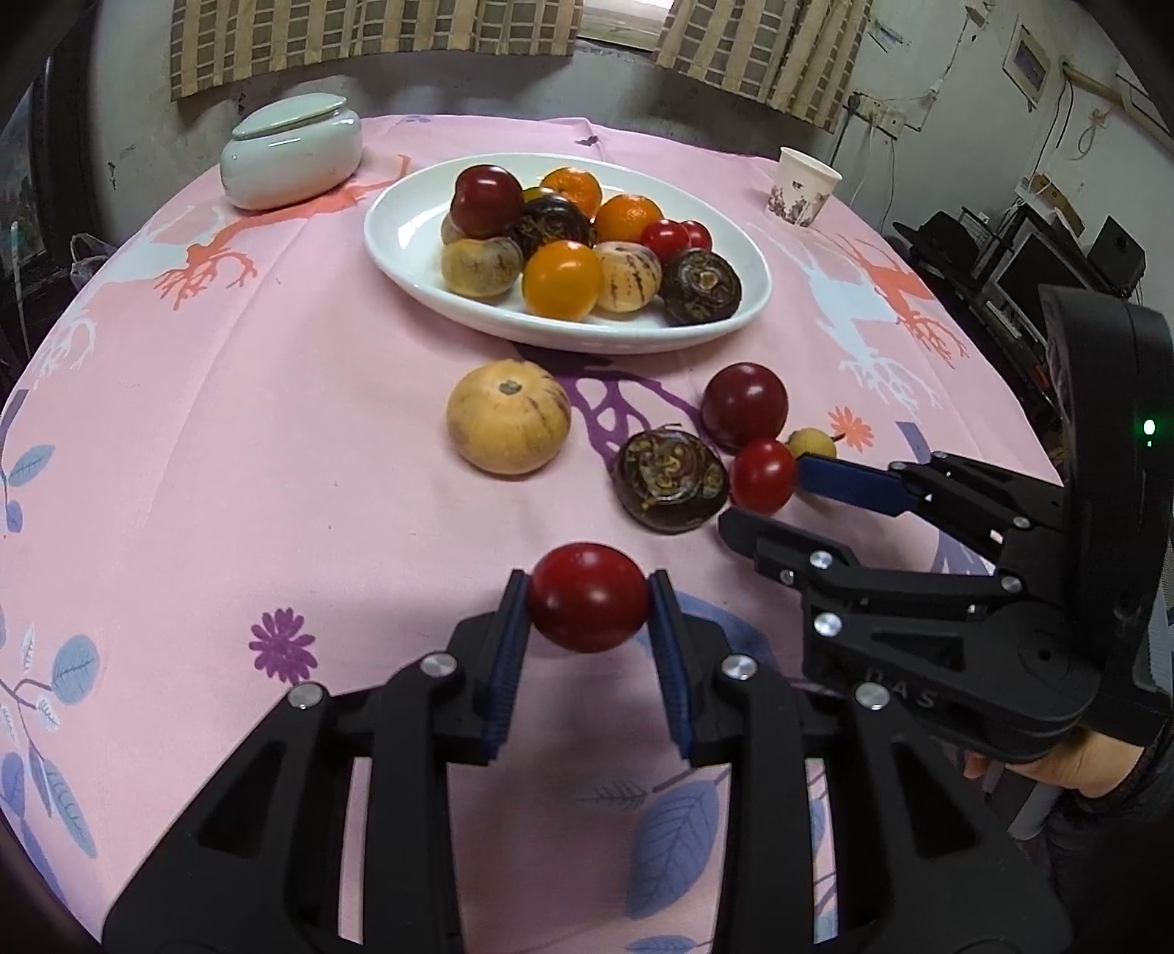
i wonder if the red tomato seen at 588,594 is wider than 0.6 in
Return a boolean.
True

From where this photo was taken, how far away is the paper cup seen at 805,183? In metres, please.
Roughly 0.35 m

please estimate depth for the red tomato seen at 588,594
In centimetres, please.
Roughly 10 cm

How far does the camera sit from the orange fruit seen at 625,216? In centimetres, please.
Roughly 23 cm

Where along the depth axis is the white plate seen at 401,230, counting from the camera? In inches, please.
Roughly 9 in

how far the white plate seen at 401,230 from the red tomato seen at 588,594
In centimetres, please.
Roughly 25 cm

